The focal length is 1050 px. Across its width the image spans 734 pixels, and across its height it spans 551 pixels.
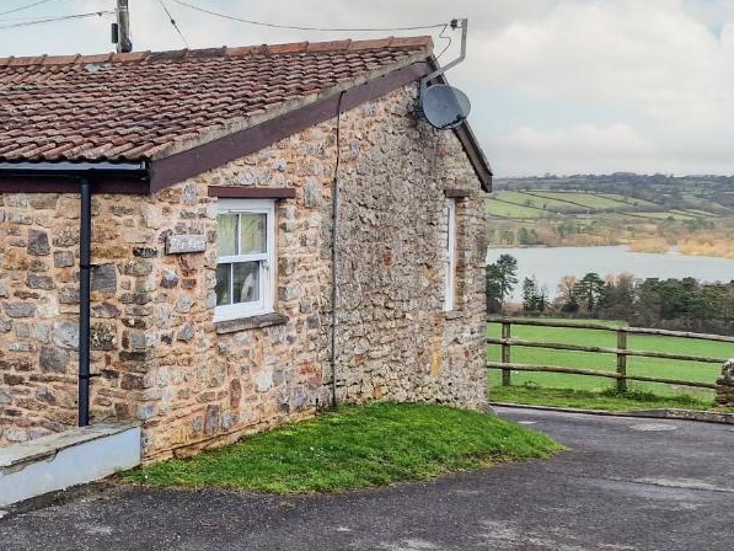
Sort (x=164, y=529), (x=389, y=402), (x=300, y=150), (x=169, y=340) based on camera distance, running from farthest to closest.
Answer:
(x=389, y=402) → (x=300, y=150) → (x=169, y=340) → (x=164, y=529)

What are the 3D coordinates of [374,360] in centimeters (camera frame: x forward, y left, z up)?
(1174, -8, -95)

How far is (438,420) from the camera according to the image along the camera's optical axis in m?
11.2

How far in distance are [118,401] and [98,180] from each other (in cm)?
169

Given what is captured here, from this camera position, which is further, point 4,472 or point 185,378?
point 185,378

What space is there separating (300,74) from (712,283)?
22.5 metres

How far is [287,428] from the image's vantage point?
9731 mm

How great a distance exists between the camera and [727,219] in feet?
152

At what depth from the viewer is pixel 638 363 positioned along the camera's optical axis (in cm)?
3253

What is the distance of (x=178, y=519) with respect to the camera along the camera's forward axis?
6911mm

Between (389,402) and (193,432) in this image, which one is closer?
(193,432)

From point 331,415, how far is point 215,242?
260 cm

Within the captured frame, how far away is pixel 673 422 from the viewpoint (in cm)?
1709

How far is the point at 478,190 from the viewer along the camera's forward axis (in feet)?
48.5

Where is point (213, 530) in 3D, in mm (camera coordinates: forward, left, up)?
(6726, 981, -1623)

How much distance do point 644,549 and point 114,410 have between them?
12.9 feet

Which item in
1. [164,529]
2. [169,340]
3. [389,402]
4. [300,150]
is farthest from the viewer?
[389,402]

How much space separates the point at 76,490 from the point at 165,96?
3966 mm

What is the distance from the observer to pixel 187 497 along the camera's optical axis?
7453mm

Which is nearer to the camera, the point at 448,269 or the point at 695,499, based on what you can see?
the point at 695,499

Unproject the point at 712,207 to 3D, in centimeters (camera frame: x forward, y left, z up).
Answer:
(5010, -1627, 323)

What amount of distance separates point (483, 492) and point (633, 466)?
3.17m

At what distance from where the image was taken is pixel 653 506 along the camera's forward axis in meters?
8.47
